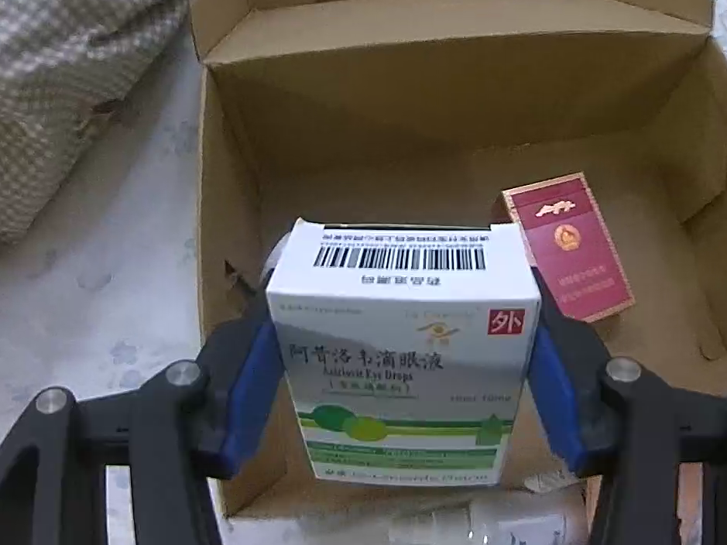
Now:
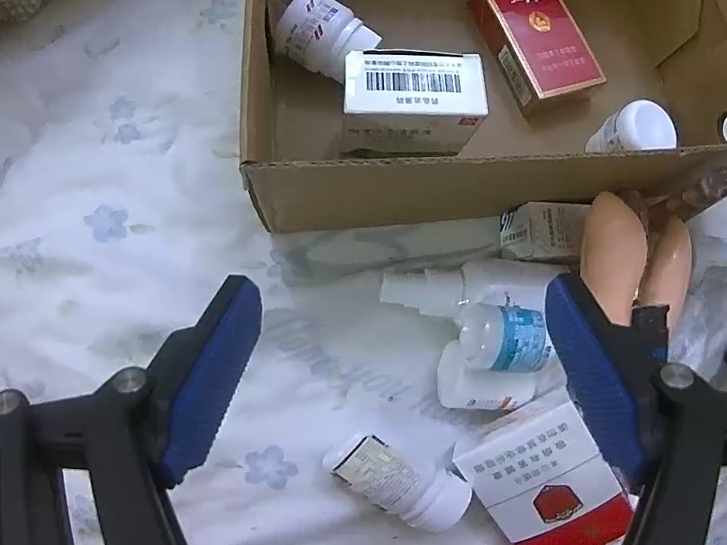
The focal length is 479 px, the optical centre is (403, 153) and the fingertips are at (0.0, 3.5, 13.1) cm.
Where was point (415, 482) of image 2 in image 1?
out of view
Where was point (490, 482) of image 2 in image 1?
out of view
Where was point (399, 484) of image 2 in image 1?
out of view
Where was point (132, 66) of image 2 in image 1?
[126, 305]
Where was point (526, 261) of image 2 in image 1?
[537, 492]
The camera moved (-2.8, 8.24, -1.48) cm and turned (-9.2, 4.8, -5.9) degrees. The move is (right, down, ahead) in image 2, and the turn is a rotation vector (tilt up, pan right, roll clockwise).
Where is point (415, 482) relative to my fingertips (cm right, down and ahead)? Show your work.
Same point in image 1: out of view, so can't triangulate
Depth by eye: about 15.7 cm
Right of the camera: about 0.5 cm
Down from the camera: about 13.0 cm
From the fingertips = (right, down, depth) - fingertips = (0.5, 13.0, 15.7) - (0.0, 3.5, 13.1) = (0.5, 9.5, 2.6) cm
If I closed now, would that point be between the fingertips? no
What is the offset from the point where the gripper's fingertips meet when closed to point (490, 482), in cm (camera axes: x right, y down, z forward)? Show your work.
Same point in image 1: out of view, so can't triangulate
Depth by eye: about 16.9 cm
Right of the camera: about 3.7 cm
Down from the camera: about 14.2 cm
From the fingertips = (right, down, depth) - fingertips = (3.7, 14.2, 16.9) - (0.0, 3.5, 13.1) = (3.7, 10.7, 3.8) cm
If I closed now, would that point be between the fingertips? no
